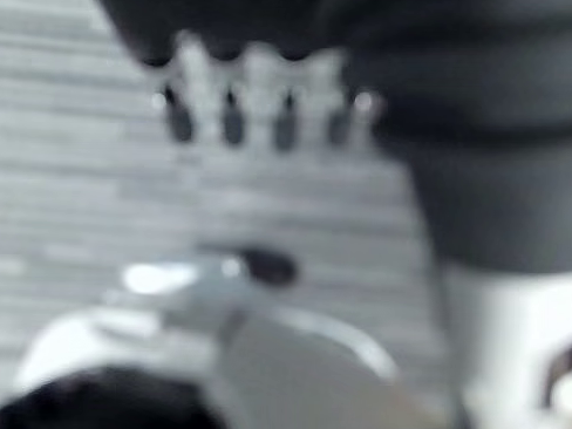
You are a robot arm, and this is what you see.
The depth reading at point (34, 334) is 0.498 m.
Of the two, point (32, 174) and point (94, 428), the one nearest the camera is point (94, 428).
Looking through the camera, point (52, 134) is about 0.536 m away.
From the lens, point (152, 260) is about 0.527 m away.
